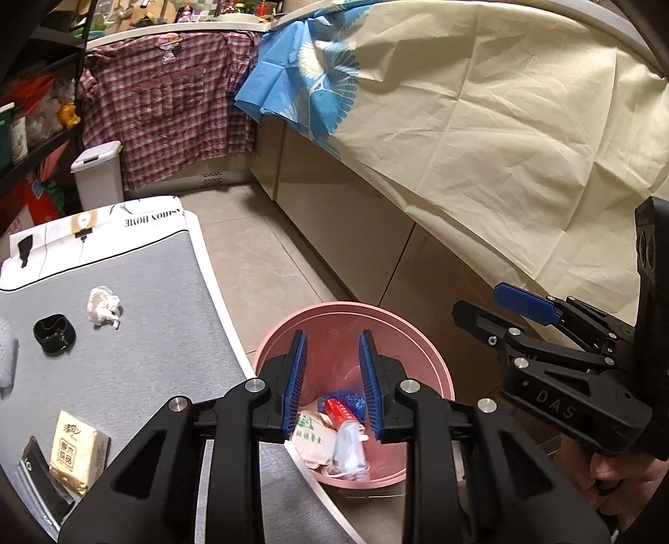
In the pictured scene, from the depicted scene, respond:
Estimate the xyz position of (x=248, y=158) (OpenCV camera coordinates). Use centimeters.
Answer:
(-41.8, -54.8, 110.4)

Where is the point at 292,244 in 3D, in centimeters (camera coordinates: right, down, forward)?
(-15.5, -10.3, 93.1)

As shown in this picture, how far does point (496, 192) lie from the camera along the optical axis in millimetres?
247

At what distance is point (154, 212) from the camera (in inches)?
14.18

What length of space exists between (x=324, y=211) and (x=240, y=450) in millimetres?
660

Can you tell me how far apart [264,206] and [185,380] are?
1000 millimetres

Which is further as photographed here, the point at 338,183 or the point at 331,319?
the point at 338,183

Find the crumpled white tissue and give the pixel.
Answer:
[103,306]

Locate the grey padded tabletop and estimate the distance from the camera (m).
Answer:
(159, 335), 0.217 m

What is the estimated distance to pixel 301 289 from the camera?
0.77 m

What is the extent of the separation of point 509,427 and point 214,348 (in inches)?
9.44

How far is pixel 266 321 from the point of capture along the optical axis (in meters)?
0.66

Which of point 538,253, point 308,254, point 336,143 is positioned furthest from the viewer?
point 308,254

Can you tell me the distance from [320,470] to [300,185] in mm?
727

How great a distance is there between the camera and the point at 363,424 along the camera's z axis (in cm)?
41.7

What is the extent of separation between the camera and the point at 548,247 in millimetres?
203

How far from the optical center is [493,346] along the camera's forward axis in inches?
4.57

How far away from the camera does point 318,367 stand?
16.88 inches

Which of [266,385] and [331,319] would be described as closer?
[266,385]
